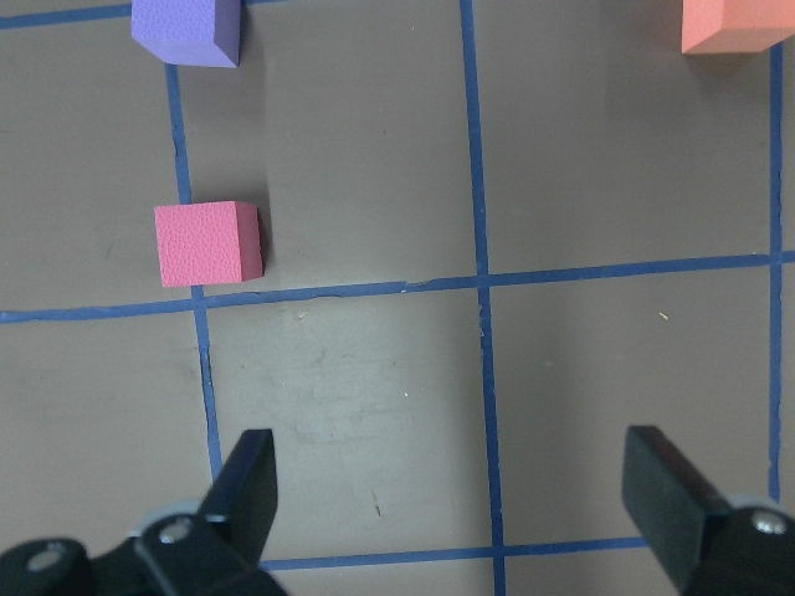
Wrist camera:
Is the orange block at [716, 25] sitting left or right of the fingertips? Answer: Confirmed: right.
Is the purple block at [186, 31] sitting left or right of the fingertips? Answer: Confirmed: left.
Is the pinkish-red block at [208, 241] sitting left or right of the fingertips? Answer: Confirmed: left.
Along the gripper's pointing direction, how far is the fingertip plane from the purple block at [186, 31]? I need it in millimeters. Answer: 280 mm.
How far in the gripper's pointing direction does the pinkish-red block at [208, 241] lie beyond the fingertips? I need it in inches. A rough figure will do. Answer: The pinkish-red block at [208, 241] is 11 in ahead.
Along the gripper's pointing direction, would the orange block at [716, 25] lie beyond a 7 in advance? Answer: Yes
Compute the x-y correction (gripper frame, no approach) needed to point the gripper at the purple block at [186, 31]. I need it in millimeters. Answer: The gripper should go 171 mm left and 168 mm up.
